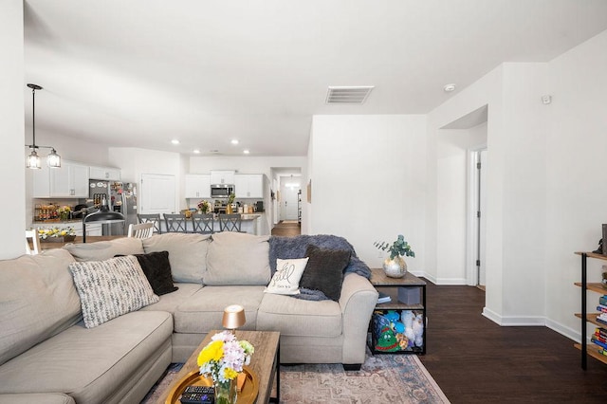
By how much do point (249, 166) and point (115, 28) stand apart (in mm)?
6190

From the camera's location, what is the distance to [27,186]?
4.77 metres

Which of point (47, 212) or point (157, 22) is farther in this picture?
point (47, 212)

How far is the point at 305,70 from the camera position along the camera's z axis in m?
2.83

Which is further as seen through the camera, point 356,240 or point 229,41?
point 356,240

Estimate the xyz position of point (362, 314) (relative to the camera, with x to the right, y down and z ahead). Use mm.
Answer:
(439, 833, 1976)

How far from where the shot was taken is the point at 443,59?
8.61 feet

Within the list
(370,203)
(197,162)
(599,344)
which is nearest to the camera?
(599,344)

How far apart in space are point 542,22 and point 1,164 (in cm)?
405

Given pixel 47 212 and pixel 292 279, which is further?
pixel 47 212

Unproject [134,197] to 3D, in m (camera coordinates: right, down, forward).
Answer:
(-4.16, -0.10, 6.55)

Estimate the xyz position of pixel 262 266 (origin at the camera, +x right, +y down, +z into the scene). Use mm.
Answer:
(-401, 631, 2588)

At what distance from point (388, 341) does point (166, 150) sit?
711 centimetres

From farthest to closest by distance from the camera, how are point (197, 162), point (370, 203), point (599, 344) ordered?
point (197, 162)
point (370, 203)
point (599, 344)

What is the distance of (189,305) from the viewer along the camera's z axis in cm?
205

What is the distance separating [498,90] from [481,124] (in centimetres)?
106

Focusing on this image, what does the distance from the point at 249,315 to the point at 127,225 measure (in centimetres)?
586

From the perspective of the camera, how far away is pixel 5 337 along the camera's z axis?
1.32 metres

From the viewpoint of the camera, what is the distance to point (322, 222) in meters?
4.36

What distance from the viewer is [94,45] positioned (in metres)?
2.38

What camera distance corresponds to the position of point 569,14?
6.64 ft

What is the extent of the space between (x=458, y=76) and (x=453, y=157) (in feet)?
4.56

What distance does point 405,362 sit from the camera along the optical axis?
2.13 metres
